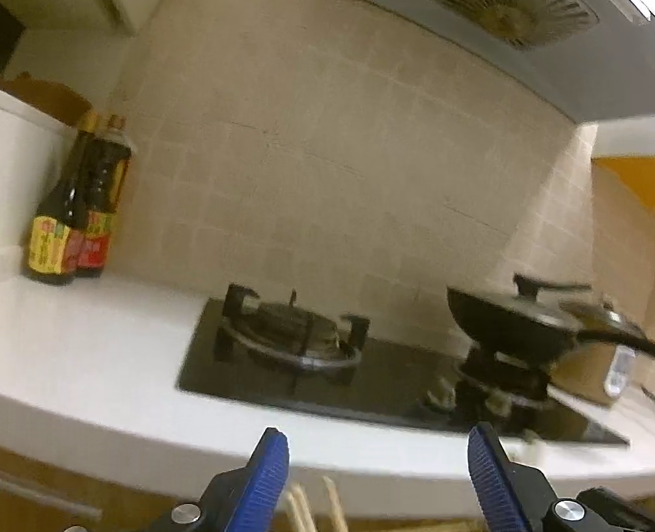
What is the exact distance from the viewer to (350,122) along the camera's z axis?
86.1 cm

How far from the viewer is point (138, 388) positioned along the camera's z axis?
1.044 ft

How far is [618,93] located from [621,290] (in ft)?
2.31

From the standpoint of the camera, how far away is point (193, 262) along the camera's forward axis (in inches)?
32.31

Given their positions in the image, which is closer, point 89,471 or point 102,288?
point 89,471

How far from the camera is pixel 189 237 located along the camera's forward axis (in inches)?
32.05

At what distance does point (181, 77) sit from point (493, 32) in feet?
2.23

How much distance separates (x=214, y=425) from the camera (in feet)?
0.98

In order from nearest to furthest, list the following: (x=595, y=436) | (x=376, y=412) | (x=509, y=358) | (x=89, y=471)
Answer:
1. (x=89, y=471)
2. (x=376, y=412)
3. (x=595, y=436)
4. (x=509, y=358)

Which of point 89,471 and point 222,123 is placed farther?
point 222,123

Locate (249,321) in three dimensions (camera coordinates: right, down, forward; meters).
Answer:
(-0.116, 0.080, 0.584)

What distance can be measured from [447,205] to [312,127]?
0.37 meters

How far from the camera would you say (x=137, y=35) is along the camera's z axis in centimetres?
71.2

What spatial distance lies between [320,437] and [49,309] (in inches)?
15.22

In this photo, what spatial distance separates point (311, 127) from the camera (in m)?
0.84

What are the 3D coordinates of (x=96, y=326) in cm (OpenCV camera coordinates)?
(-28.6, 6.1, 43.1)

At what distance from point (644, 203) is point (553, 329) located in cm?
98.7

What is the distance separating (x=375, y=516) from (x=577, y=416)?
0.53m

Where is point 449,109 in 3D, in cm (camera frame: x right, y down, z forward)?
(28.4, -39.6, 90.5)

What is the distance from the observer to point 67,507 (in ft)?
0.79

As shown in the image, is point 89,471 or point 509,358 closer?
point 89,471

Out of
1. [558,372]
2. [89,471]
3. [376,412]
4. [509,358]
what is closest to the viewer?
[89,471]

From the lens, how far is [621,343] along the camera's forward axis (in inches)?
18.27
